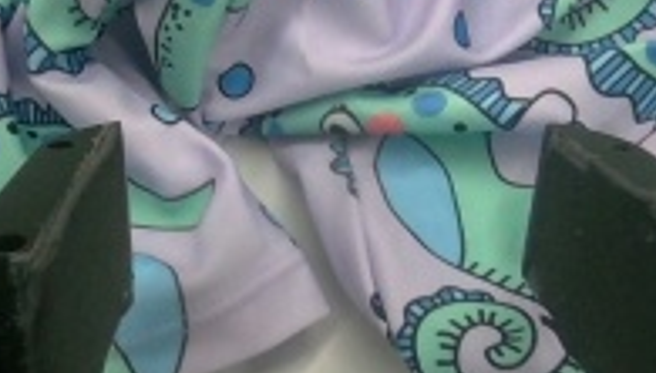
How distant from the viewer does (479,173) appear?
0.155 meters

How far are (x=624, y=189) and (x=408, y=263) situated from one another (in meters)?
0.056

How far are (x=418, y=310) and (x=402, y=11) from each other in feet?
0.217

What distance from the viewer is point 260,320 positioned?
14.1cm

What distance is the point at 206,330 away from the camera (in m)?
0.138

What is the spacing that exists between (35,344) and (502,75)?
11.7 cm

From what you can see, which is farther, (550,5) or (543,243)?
(550,5)

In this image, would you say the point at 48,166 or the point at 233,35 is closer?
the point at 48,166

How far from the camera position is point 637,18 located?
0.580ft

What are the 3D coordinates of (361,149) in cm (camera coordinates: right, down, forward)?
(0.7, -0.8, 15.9)

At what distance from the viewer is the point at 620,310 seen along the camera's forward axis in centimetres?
9.6

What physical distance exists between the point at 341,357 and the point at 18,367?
88 millimetres

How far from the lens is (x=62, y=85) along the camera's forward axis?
0.496 feet

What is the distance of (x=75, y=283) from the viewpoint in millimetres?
86

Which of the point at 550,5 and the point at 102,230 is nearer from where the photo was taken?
the point at 102,230

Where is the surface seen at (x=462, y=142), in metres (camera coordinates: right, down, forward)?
(0.028, -0.009, 0.158)

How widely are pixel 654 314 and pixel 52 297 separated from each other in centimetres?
7.1

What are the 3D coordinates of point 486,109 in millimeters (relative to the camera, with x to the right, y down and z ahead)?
(32, -16, 155)

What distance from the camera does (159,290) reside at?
13.6 cm

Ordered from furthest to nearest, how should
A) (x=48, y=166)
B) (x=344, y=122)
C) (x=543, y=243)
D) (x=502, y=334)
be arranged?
(x=344, y=122)
(x=502, y=334)
(x=543, y=243)
(x=48, y=166)

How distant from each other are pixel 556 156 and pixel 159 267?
73 mm

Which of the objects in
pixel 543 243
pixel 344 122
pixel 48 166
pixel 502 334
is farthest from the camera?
pixel 344 122

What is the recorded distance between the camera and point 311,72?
0.519 feet
